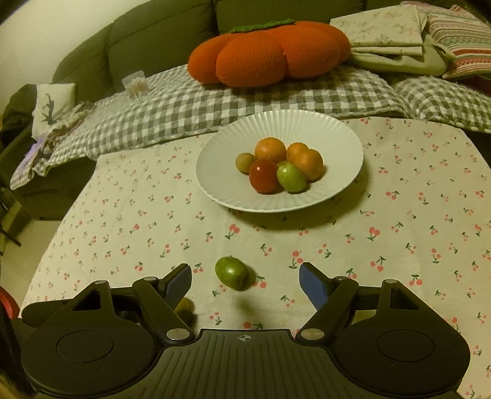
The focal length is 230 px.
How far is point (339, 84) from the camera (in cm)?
36.3
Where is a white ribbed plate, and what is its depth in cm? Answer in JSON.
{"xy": [338, 144], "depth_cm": 27.6}
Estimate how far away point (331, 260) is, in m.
0.206
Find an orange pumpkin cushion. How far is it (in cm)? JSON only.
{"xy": [302, 49], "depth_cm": 31.2}
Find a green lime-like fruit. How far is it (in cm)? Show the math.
Pixel: (230, 270)
Opposite edges: (215, 265), (247, 279)
Apparent size = √((247 − 215)² + (279 − 265)²) = 35 px
True size ≈ 3.3 cm
Depth = focal length × true size ÷ apparent size = 230 × 3.3 ÷ 35 = 21.7 cm
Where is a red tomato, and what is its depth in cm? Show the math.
Pixel: (263, 179)
Opposite edges: (262, 159), (263, 193)
Apparent size = √((263 − 262)² + (193 − 159)²) = 34 px
True size ≈ 3.8 cm
Depth = focal length × true size ÷ apparent size = 230 × 3.8 ÷ 34 = 25.7 cm
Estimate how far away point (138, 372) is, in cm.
3.9
